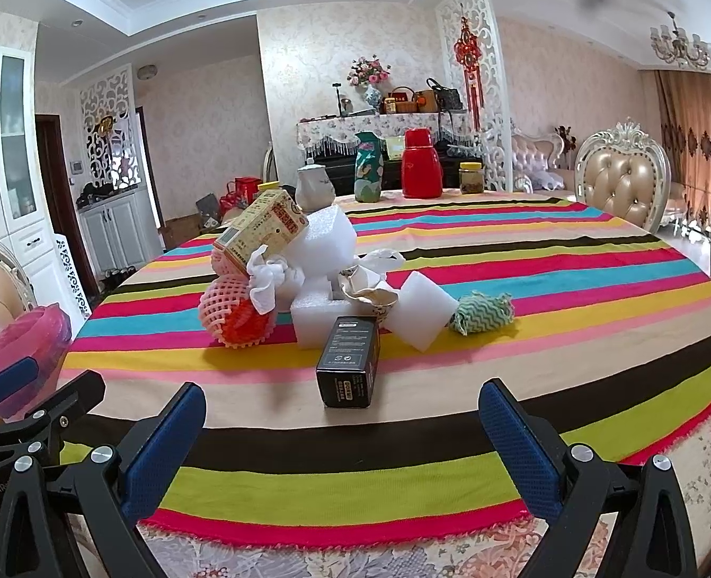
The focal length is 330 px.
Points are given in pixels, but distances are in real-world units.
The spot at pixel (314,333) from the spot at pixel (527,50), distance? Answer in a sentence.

Between the spot at pixel (314,333) and the spot at pixel (527,50), the distance is 4.16 metres.

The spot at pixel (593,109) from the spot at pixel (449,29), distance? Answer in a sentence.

Between the spot at pixel (593,109) and the spot at pixel (449,29), the distance is 2.27 metres.

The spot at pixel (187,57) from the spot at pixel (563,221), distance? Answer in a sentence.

Between the spot at pixel (187,57) and the spot at pixel (563,221), the distance is 4.09 metres.

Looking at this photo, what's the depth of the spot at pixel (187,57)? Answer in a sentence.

The distance from the camera to the spot at pixel (187,57) is 2.73 metres.

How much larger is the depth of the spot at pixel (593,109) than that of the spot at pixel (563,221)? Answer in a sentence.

From the camera, the spot at pixel (593,109) is more distant than the spot at pixel (563,221) by 2.23 metres.

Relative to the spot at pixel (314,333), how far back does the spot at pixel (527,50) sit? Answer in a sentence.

Along the optical axis, the spot at pixel (527,50) is offset behind the spot at pixel (314,333) by 2.30 metres.

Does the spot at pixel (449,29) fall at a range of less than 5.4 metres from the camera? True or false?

true

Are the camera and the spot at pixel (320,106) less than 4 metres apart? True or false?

true

